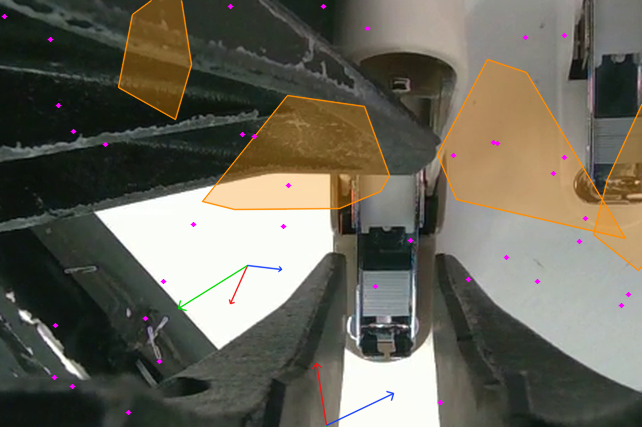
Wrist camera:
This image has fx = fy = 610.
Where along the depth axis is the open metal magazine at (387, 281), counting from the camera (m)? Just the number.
0.143
